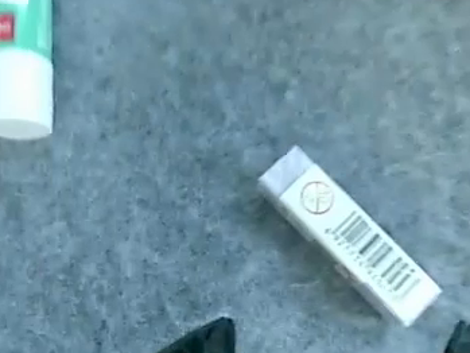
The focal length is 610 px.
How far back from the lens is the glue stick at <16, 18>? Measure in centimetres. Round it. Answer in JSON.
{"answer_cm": 18}
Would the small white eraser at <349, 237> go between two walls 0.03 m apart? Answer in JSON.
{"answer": true}
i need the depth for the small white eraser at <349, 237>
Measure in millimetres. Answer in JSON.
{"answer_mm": 172}
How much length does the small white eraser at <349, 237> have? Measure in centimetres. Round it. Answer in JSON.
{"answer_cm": 6}
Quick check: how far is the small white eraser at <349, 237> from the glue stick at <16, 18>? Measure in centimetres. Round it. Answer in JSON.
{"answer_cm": 12}
